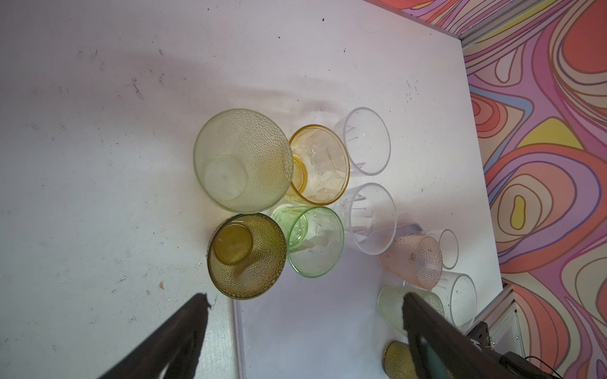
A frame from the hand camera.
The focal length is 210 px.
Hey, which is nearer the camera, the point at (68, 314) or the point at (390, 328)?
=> The point at (68, 314).
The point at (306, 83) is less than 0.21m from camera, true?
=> No.
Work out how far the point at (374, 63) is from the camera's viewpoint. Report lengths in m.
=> Around 0.424m.
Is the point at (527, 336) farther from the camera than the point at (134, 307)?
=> Yes.
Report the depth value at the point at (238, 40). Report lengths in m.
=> Around 0.288m.
